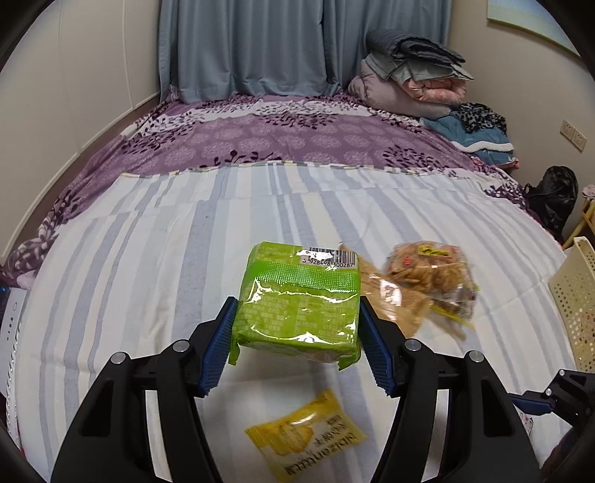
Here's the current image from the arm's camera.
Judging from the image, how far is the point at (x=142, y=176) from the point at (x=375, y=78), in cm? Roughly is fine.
about 124 cm
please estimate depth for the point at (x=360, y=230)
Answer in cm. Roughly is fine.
about 29 cm
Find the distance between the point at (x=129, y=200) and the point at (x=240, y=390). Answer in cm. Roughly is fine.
about 45 cm
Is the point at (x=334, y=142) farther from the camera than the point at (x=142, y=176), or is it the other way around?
the point at (x=334, y=142)
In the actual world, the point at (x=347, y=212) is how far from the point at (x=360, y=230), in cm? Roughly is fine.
about 4 cm
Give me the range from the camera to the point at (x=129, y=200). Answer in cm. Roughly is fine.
about 40 cm
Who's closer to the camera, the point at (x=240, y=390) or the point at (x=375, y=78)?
the point at (x=240, y=390)
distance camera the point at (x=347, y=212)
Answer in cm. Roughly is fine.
about 32 cm
